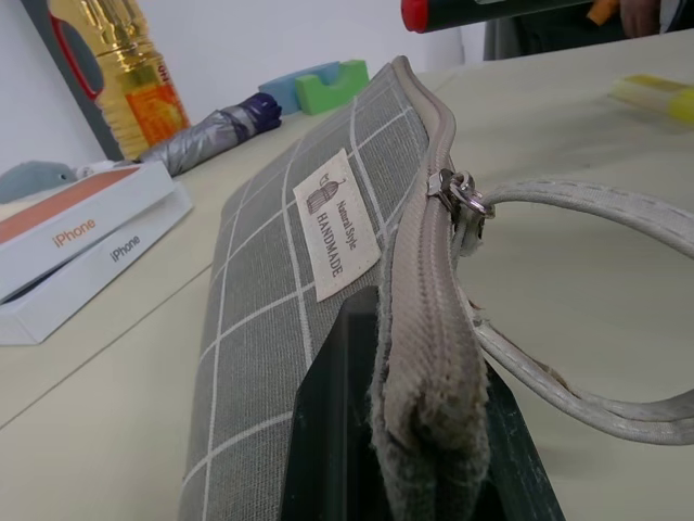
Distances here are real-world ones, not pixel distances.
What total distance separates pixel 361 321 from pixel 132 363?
0.188 metres

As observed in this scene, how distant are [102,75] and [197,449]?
0.561 m

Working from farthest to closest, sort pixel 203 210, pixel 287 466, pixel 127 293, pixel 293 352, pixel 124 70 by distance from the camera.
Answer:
pixel 124 70
pixel 203 210
pixel 127 293
pixel 293 352
pixel 287 466

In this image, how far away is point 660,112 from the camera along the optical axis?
0.311 m

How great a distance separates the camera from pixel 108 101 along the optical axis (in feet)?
1.768

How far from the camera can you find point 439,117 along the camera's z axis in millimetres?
119

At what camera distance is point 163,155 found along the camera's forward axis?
0.507 m

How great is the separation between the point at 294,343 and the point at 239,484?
36 millimetres

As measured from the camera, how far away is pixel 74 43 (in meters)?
0.521

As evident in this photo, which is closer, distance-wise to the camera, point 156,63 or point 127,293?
point 127,293

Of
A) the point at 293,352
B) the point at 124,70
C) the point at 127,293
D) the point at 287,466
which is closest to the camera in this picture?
the point at 287,466

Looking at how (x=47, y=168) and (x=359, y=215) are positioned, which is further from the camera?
(x=47, y=168)

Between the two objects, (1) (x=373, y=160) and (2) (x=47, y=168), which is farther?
(2) (x=47, y=168)

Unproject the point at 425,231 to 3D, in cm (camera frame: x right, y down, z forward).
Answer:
(1.3, -0.5, 7.2)

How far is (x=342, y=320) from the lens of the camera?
7.5 cm

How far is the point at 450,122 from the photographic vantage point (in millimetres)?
115

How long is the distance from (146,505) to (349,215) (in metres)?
0.116

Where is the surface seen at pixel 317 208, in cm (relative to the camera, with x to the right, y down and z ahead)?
(-1.0, -1.8, 14.8)

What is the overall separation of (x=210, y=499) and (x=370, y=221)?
0.267 feet

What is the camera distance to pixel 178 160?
517 millimetres

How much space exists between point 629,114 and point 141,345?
372 mm

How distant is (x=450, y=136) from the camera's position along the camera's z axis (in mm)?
108

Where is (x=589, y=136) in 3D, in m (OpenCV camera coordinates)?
(0.175, -0.090, 0.306)
